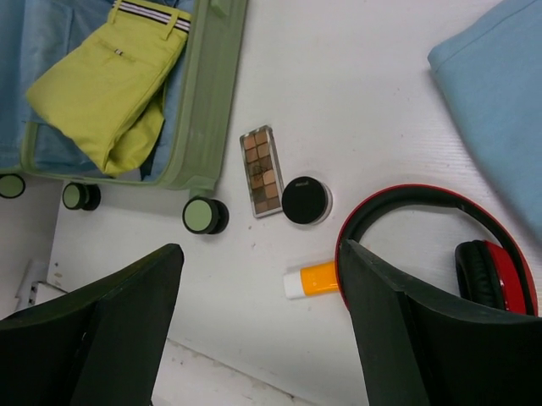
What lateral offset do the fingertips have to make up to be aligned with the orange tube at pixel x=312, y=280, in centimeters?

Right 6 centimeters

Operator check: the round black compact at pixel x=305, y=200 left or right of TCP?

Right

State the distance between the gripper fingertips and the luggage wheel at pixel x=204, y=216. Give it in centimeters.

34 centimeters

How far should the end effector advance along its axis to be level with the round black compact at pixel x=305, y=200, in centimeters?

20 centimeters

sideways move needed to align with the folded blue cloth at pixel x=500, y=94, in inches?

Right 9 inches

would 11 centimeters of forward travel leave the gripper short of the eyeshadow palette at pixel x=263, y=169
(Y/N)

Y

